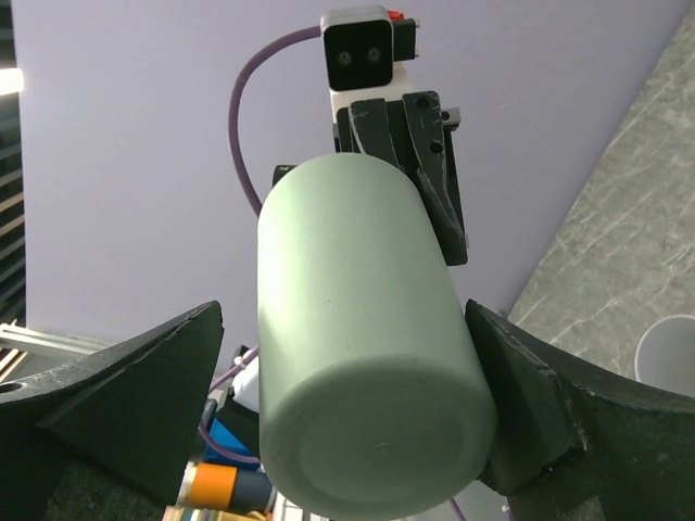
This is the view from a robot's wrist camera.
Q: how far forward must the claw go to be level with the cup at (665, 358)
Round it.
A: 0.09 m
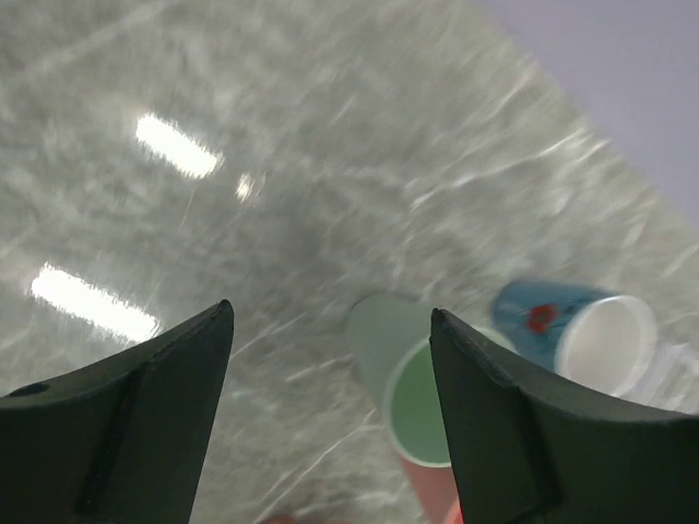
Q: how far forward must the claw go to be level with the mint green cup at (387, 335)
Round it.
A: 0.06 m
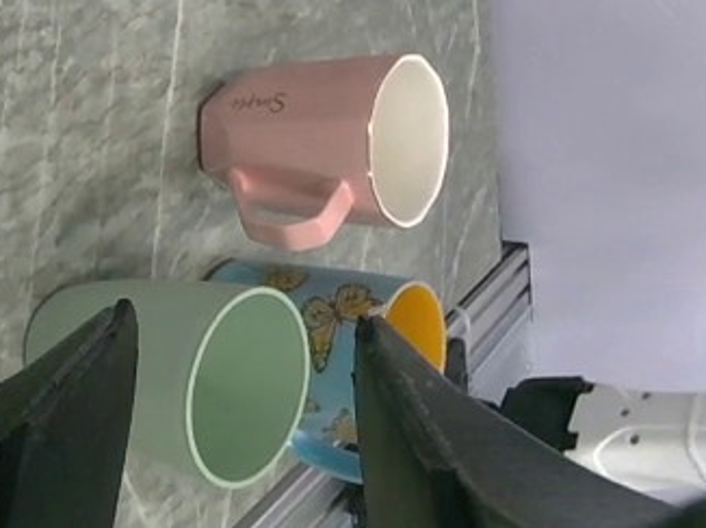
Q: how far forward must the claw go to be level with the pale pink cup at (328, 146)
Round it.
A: 0.19 m
